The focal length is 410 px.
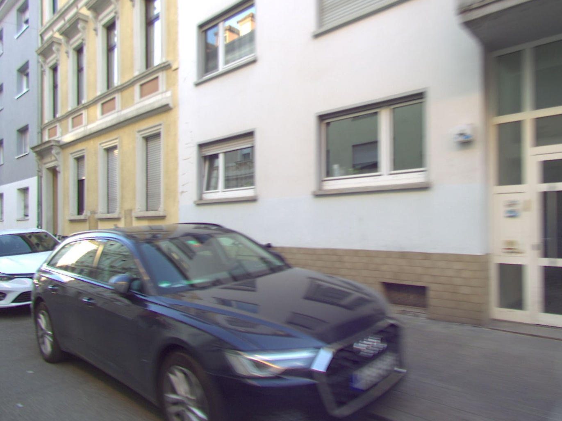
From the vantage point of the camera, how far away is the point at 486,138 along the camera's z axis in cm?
507

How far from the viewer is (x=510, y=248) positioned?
513cm

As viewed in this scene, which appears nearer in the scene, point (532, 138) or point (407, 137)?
point (532, 138)

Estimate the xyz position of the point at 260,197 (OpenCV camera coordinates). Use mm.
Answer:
(-386, -251, 8002)

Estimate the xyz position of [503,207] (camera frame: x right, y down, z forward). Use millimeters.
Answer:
(2933, -39, 5228)

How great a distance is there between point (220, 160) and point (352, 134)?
3315 millimetres

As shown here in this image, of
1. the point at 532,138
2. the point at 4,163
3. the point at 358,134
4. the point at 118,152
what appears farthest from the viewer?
the point at 4,163

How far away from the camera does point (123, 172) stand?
1211cm

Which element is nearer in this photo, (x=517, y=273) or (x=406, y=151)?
(x=517, y=273)

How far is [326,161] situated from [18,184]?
17.6m

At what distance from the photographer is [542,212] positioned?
4.89 metres

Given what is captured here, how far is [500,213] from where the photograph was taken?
5230 millimetres

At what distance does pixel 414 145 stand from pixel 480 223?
642cm

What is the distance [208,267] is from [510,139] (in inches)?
168

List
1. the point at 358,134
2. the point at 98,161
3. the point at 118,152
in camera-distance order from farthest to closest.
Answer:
the point at 98,161 → the point at 118,152 → the point at 358,134

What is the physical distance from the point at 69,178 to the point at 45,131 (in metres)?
3.43

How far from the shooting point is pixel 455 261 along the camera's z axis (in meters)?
5.30

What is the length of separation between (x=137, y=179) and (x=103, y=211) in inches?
97.3

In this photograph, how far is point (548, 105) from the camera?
16.4 ft

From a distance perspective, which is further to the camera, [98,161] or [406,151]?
[98,161]

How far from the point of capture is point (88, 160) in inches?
550

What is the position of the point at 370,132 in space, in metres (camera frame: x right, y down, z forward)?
(2.15, -1.82, 9.74)

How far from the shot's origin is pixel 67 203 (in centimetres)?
1523
